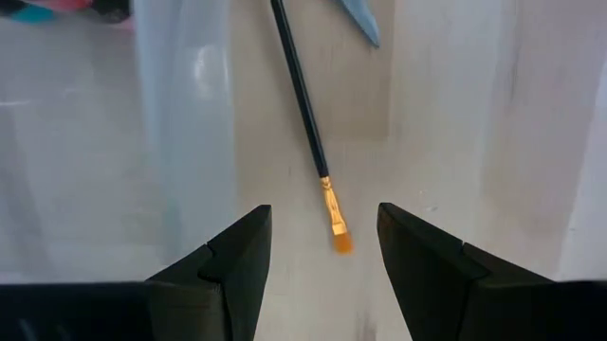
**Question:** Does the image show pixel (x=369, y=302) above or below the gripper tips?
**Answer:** below

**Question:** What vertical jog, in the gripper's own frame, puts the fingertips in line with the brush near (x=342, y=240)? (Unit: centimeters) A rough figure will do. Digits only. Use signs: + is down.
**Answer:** 3

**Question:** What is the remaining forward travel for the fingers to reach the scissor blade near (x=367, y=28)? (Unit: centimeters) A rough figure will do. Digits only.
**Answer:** 5

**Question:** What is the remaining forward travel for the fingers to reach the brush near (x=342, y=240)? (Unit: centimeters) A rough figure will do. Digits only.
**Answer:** 4

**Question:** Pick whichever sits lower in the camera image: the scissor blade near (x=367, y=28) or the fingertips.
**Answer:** the fingertips

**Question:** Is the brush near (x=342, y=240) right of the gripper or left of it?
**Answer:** right

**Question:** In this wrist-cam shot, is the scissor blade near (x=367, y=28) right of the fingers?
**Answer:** yep

